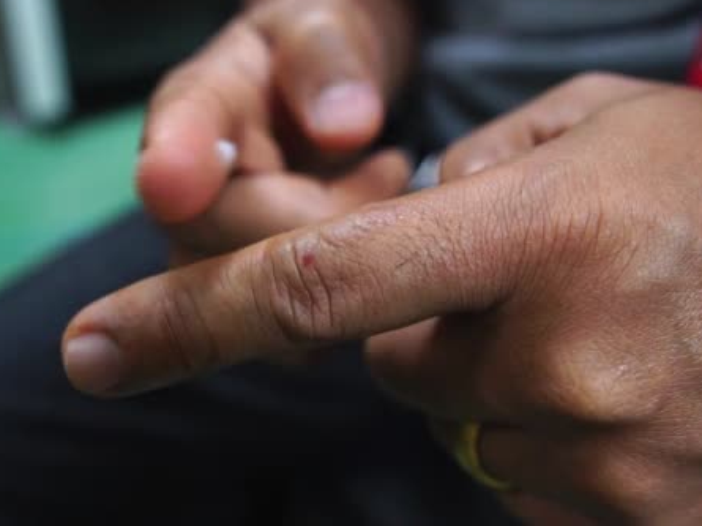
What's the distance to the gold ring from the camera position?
Around 21.7cm.
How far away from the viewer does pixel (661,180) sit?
Around 19.0cm.
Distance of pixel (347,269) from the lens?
Around 18.9cm.
